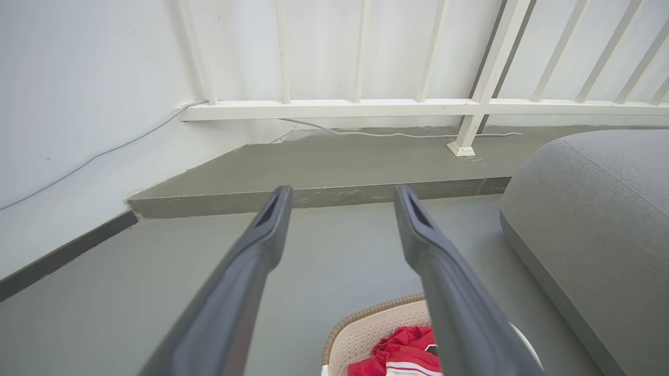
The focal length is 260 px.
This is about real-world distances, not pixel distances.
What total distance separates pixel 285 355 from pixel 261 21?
801 millimetres

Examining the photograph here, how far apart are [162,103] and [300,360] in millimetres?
629

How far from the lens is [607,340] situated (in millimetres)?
373

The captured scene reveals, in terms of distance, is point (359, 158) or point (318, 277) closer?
point (318, 277)

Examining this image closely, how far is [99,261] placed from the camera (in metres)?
0.57

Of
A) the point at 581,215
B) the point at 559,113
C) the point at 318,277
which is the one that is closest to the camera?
the point at 581,215

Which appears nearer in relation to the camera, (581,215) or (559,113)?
(581,215)

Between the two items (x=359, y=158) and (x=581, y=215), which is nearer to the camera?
(x=581, y=215)

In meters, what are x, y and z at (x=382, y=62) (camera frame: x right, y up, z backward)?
(0.170, 0.398, -0.868)

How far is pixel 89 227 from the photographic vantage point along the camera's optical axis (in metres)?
0.58

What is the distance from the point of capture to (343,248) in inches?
24.89

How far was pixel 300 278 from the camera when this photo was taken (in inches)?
22.35

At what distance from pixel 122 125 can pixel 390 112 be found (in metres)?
0.65

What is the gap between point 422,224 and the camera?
8.3 centimetres

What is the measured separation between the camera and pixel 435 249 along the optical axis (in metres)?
0.07

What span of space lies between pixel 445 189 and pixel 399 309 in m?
0.46

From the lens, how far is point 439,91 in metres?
0.96

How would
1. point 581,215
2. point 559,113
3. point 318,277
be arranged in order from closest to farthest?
point 581,215, point 318,277, point 559,113

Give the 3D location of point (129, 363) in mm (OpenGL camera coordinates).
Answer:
(-359, -328, -426)

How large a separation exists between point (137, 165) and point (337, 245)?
0.53m

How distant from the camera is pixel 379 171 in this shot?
0.76 metres

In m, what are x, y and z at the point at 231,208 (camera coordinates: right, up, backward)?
(-0.276, -0.081, -0.691)

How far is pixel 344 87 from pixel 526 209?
65.3cm
